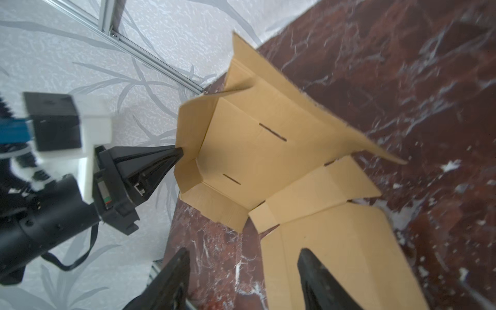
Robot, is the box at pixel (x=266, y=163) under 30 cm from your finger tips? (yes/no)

Yes.

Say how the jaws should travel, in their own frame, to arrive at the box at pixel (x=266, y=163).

Right: 3.9 cm, down: 3.6 cm, forward: 16.3 cm.

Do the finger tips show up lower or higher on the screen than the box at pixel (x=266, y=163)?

Lower.

